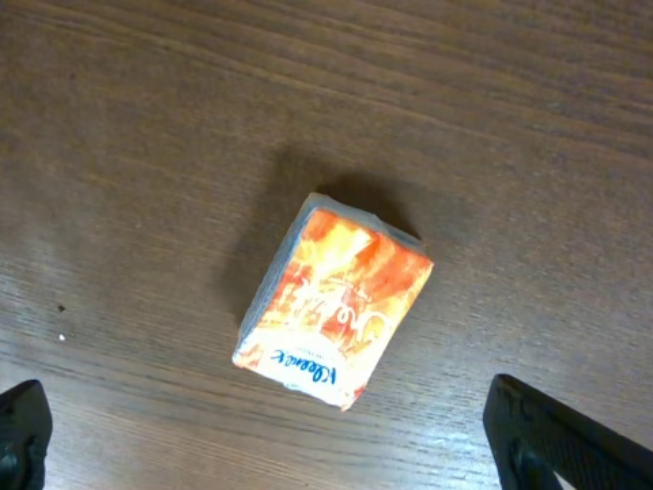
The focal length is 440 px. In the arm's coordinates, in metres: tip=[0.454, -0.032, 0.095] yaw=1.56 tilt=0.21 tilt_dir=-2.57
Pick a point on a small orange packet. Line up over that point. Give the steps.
Small orange packet: pixel (348, 271)
Spot straight below the gripper: (292, 280)
Gap right in the picture ~ 0.021 m
Gap up in the picture ~ 0.004 m
Picture right, in the arm's axes = (cos(yaw), sin(yaw)) = (cos(1.56), sin(1.56)) = (0.011, 1.000)
Picture up, in the arm's axes = (-sin(yaw), cos(yaw)) = (-1.000, 0.011)
Move = gap right * picture right + gap up * picture up = 0.021 * (0.011, 1.000) + 0.004 * (-1.000, 0.011) = (-0.004, 0.021) m
Target = tip + move = (0.454, -0.032) + (-0.004, 0.021) = (0.450, -0.011) m
Length of the move = sqrt((-0.004)**2 + 0.021**2) = 0.021 m
Lined up before moving (within 0.02 m)? 0.021 >= 0.02, so no
